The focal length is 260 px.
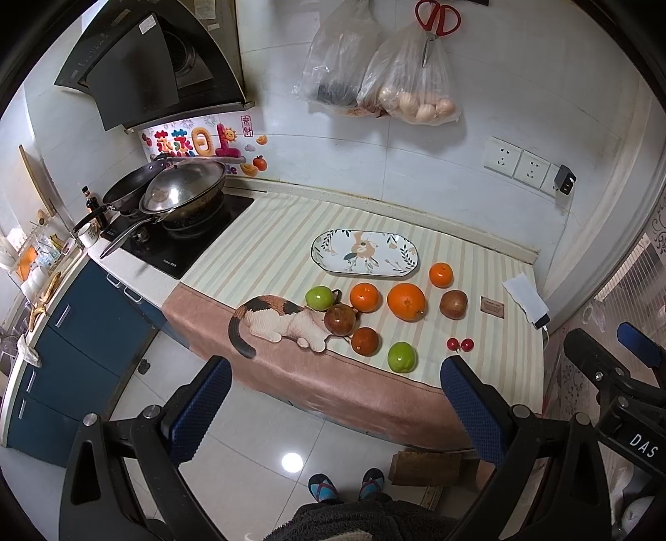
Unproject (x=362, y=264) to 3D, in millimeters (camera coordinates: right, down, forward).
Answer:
(70, -44, 636)

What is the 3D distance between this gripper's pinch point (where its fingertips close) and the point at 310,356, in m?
0.383

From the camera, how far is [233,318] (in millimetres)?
548

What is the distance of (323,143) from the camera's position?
0.666m

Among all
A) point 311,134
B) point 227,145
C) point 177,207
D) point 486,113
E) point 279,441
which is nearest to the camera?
point 486,113

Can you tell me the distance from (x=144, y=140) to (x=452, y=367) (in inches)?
58.30

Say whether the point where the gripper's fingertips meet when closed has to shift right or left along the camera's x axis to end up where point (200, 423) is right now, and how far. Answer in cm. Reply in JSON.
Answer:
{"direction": "left", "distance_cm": 5.5}

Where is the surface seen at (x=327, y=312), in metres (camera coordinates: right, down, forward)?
(-0.014, 0.060, 0.505)

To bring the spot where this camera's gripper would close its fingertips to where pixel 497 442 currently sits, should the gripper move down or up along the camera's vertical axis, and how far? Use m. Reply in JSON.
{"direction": "down", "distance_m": 0.020}

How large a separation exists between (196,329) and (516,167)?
0.883m

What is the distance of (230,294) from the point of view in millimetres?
588

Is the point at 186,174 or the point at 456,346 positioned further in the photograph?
the point at 186,174

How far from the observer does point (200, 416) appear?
8.4 cm

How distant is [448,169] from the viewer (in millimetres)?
581

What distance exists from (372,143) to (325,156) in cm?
15.5

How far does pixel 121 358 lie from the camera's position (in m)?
1.038

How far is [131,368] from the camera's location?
3.686 feet

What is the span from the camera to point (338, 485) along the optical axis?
873 mm

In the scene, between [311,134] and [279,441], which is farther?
[279,441]

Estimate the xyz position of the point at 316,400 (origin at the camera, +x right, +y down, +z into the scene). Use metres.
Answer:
(-0.039, 0.255, 0.511)

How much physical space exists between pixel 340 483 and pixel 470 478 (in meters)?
0.588

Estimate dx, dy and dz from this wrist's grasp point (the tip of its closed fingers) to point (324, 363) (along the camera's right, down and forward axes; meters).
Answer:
(-0.019, 0.123, 0.354)

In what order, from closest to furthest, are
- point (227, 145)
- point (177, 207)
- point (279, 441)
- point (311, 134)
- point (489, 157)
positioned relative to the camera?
point (489, 157) → point (177, 207) → point (311, 134) → point (227, 145) → point (279, 441)

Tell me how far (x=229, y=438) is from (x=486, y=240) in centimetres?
133.9

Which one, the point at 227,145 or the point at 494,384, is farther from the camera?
the point at 227,145

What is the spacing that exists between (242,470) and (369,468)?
0.589 metres

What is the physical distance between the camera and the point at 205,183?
0.649m
